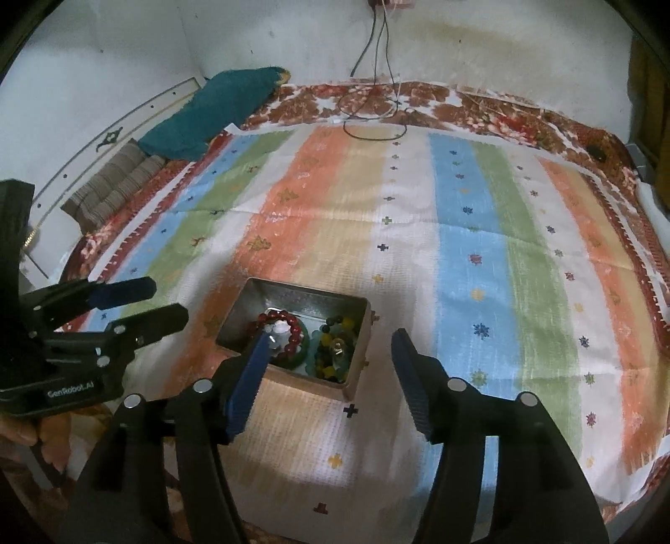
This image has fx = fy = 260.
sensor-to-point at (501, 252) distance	34 centimeters
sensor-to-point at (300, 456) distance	21 centimeters
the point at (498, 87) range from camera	64 centimeters
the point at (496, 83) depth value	63 centimeters
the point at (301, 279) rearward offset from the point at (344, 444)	14 centimeters
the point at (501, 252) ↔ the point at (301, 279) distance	30 centimeters
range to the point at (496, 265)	32 centimeters
